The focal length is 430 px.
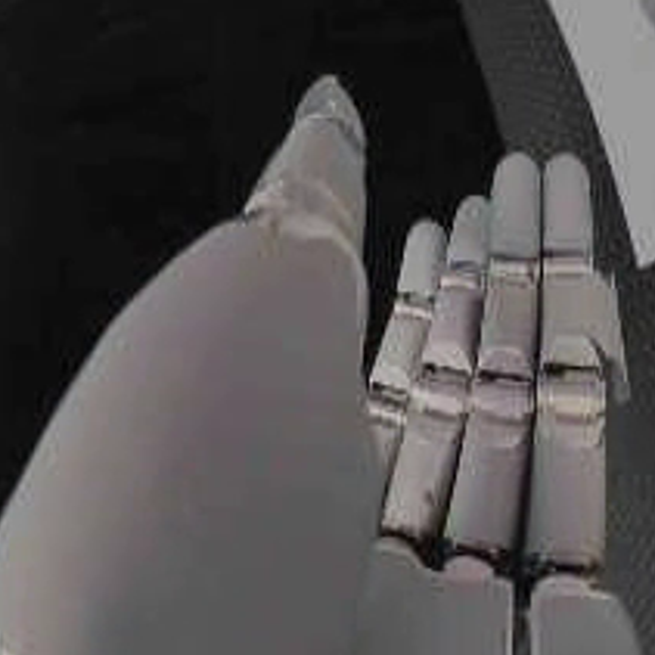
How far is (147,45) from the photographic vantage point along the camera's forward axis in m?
0.84

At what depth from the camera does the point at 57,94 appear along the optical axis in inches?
32.89

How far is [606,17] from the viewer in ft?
0.58

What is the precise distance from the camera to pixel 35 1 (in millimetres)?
925

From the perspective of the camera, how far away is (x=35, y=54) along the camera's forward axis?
0.88 m

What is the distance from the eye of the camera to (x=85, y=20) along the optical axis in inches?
34.99

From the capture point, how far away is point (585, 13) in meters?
0.19

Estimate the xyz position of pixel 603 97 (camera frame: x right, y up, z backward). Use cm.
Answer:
(15.3, 9.6, -19.2)

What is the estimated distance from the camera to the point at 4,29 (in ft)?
2.99

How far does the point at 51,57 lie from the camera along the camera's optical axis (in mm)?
870
